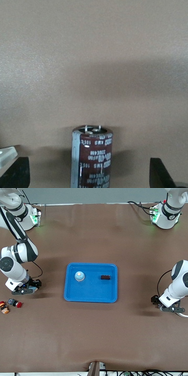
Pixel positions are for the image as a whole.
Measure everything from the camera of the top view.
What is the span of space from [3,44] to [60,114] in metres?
0.07

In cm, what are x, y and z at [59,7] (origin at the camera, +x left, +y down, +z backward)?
(2.7, -6.8, -15.9)

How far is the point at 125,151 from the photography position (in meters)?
0.17

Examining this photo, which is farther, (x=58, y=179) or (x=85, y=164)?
(x=58, y=179)

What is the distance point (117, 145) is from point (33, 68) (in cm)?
9.2

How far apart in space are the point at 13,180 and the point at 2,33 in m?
0.11

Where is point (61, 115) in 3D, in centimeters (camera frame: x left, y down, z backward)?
(2.6, 1.7, -16.7)

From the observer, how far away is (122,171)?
170 mm

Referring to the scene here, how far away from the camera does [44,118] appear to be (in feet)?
0.55

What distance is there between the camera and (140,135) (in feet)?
0.55

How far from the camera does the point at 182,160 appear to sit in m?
0.17

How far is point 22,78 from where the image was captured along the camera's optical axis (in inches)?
6.48

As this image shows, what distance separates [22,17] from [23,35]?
14 millimetres

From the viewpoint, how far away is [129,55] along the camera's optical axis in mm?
161

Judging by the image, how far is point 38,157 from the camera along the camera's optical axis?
0.17m
